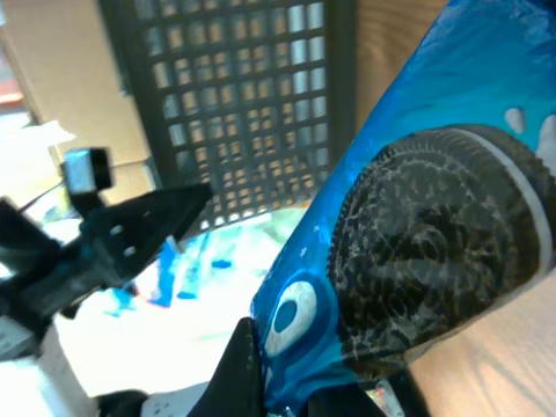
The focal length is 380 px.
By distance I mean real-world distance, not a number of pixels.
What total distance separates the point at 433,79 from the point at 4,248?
38.8 centimetres

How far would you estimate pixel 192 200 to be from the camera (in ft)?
1.32

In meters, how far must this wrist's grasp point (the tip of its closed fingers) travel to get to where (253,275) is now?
1.02

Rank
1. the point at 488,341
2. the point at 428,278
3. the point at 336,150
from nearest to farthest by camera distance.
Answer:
the point at 428,278 → the point at 488,341 → the point at 336,150

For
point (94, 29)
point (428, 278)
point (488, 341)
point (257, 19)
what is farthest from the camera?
point (94, 29)

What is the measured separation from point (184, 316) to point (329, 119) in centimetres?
81.3

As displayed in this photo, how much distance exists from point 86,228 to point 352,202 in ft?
1.01

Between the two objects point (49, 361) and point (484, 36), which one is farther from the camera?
point (49, 361)

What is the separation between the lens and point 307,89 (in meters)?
0.47

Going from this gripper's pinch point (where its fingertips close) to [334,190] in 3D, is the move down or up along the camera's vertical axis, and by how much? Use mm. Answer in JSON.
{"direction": "up", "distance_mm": 38}

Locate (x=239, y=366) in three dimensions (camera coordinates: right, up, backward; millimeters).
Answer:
(-7, -28, -67)

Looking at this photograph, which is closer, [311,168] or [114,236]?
[114,236]

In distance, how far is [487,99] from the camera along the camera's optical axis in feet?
0.23

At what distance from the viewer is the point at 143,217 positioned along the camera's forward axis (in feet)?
1.08

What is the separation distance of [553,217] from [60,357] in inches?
20.25

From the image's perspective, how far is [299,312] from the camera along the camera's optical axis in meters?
0.07

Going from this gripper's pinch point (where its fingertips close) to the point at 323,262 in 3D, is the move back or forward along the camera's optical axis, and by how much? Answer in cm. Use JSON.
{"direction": "back", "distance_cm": 2.6}

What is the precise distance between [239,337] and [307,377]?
2.0cm

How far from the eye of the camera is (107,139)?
889 mm

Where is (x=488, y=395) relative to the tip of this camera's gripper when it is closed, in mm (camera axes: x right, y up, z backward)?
(175, -120, -215)

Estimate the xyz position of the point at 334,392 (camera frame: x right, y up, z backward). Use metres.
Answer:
(0.009, -0.029, -0.059)

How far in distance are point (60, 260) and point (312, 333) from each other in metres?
0.37

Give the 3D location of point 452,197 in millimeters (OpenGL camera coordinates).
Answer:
(30, 2, -64)

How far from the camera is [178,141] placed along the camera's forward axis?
1.495ft

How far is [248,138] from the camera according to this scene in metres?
0.48

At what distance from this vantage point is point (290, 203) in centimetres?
55.4

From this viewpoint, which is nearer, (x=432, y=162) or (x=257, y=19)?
(x=432, y=162)
